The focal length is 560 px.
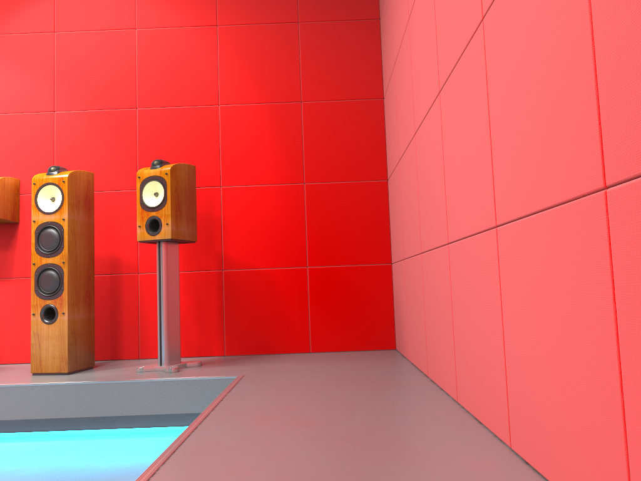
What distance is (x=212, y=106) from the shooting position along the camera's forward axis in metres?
3.36

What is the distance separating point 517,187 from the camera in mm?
1136

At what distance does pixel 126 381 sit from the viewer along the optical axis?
8.03 feet

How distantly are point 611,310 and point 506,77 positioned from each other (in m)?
0.59

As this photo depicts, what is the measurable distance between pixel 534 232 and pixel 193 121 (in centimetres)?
268

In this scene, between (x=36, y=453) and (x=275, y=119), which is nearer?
(x=36, y=453)

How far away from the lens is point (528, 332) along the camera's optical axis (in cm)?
110

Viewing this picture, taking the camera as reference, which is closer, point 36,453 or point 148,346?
point 36,453

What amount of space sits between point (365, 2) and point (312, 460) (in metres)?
2.95

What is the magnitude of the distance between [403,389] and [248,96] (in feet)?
6.86

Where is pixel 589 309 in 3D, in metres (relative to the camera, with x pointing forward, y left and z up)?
(0.85, -0.41, -0.11)

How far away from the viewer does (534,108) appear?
1028 millimetres

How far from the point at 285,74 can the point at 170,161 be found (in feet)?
2.86

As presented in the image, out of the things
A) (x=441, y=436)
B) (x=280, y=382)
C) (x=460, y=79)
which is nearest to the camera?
(x=441, y=436)

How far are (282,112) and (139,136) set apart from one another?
2.88 ft

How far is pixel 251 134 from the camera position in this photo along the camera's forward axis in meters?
3.35

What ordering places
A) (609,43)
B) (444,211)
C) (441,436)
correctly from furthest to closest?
(444,211)
(441,436)
(609,43)

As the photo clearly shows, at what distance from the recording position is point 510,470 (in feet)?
3.63

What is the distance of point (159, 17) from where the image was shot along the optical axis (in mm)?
3414

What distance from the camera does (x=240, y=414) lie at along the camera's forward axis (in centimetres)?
169

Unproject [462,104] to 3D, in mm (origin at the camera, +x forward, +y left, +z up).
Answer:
(1543, -394, 378)

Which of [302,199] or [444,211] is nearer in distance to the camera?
[444,211]

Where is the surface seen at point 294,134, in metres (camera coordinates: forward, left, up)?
(3.34, 0.16, 0.64)
